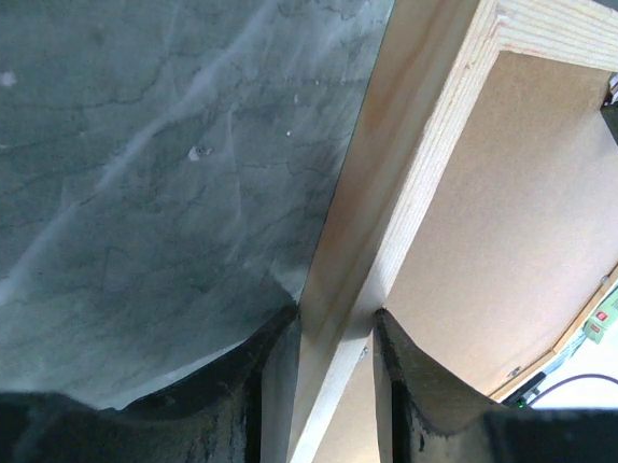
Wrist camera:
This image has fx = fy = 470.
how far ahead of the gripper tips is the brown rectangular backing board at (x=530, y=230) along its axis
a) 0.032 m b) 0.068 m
b
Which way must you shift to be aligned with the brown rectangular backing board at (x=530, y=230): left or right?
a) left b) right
b
